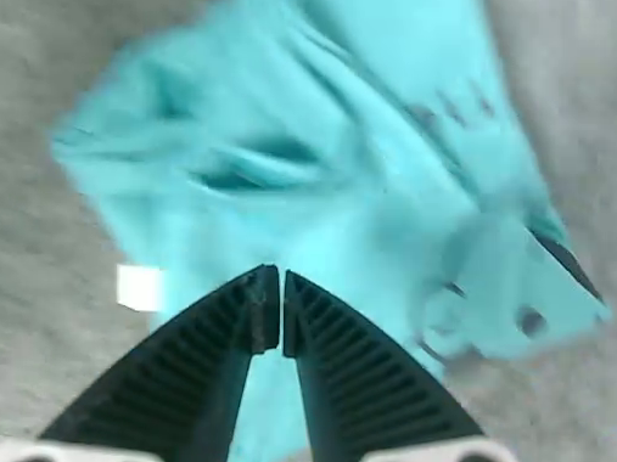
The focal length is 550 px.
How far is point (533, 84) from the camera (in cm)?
18.1
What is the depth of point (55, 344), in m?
0.208
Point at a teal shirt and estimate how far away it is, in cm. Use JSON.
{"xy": [318, 145], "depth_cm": 18.3}
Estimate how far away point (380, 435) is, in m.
0.082
